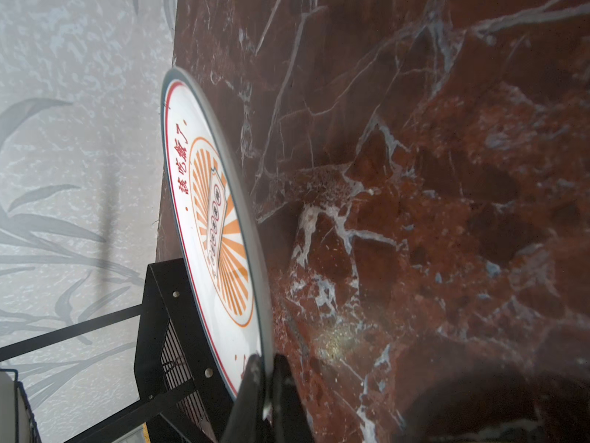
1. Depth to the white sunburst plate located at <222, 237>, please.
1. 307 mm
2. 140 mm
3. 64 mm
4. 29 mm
2
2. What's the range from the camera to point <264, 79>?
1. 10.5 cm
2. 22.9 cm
2
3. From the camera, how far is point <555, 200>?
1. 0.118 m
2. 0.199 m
1
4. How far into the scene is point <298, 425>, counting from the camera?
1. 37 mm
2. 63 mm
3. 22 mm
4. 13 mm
2
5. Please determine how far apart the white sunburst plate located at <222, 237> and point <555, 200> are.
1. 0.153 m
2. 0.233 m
1
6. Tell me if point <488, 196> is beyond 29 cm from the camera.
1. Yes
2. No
2
